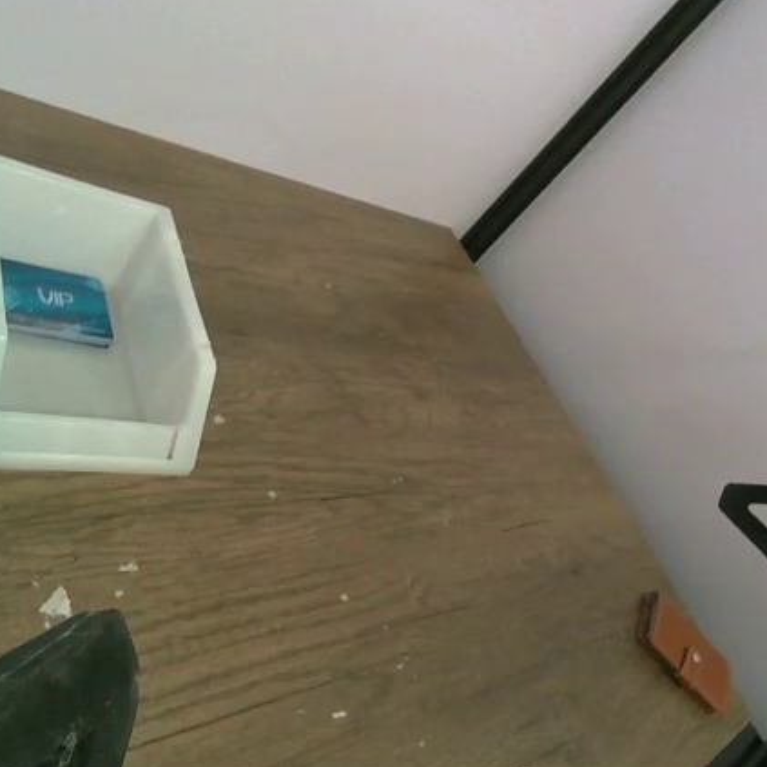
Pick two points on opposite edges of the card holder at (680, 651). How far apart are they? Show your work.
Real size ≈ 12.9 cm
Edges: (639, 604), (731, 696)
Size in pixels = sqrt((731 - 639)^2 + (696 - 604)^2) = 130 px
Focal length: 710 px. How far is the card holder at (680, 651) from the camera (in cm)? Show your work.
Depth = focal length * real size / size in pixels = 710 * 12.9 / 130 = 70.5 cm
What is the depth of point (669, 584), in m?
0.78
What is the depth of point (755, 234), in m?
0.80
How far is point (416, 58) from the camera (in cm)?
74.7
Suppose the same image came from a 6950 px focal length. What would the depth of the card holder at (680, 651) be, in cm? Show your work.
Depth = focal length * real size / size in pixels = 6950 * 12.9 / 130 = 689.7 cm
